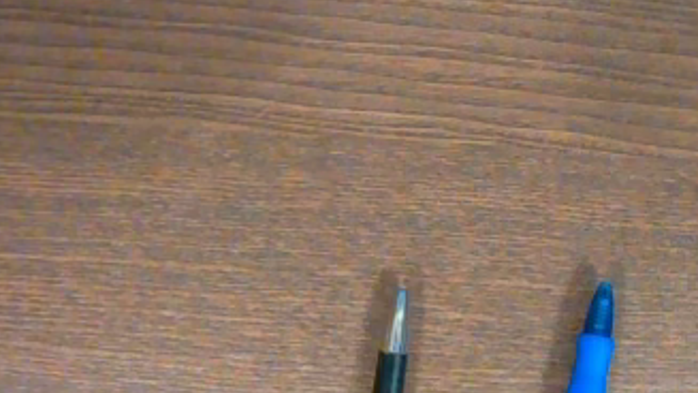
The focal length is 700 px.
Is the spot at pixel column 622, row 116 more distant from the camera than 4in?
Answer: Yep.
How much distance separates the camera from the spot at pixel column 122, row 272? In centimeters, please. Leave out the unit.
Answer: 23.4
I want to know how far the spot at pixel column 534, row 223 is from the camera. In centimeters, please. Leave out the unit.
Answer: 21.8
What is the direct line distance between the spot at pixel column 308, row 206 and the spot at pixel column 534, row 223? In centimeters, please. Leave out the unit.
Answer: 7.3
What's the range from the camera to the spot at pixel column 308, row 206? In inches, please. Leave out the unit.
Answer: 9.0
